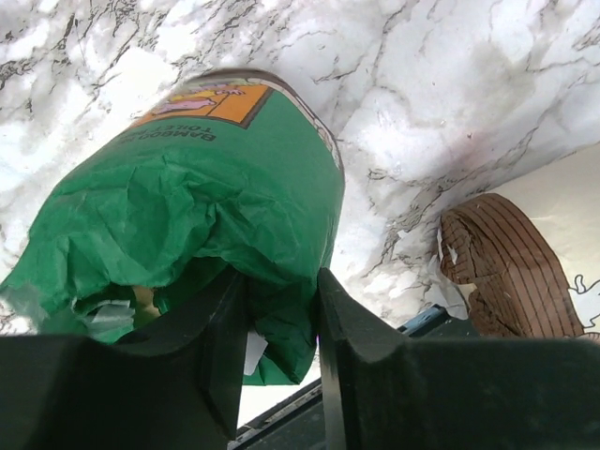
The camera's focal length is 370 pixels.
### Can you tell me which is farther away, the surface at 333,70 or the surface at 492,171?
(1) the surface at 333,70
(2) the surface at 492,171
2

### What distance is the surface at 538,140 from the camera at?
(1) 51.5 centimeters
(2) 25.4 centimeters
2

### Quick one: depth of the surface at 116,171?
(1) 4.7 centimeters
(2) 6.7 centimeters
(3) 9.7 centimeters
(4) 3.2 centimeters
3

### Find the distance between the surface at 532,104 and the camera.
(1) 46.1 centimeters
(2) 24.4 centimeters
2

